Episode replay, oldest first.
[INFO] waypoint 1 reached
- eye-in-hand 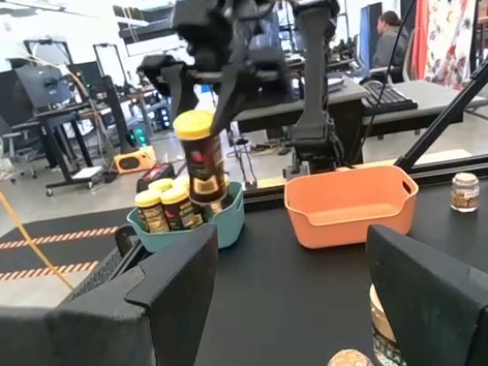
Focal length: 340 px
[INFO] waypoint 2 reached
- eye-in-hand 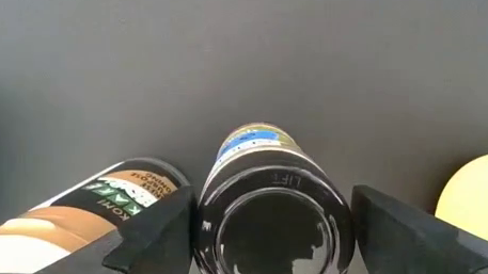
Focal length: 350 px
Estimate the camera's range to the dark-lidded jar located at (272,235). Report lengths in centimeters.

9.0

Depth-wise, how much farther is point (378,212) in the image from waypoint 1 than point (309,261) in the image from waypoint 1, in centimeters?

8.2

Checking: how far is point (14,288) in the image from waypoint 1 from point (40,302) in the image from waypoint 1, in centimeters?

35.2

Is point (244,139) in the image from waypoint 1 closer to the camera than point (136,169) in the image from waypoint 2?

No

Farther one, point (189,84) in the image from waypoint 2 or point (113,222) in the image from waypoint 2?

point (189,84) in the image from waypoint 2

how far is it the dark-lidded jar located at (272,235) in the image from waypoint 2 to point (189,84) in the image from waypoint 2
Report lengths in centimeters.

12.7

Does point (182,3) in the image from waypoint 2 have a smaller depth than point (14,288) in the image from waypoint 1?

Yes

